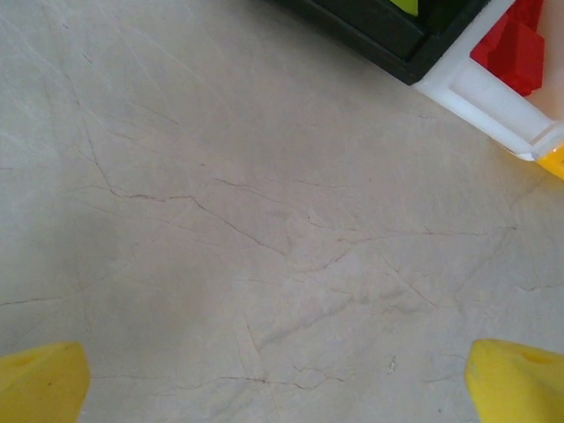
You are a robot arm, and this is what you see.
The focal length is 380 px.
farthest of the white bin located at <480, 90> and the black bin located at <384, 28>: the white bin
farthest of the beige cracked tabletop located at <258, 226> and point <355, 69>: point <355, 69>
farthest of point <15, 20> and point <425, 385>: point <425, 385>
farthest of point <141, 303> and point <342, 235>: point <342, 235>
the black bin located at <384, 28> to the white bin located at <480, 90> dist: 0.074 m
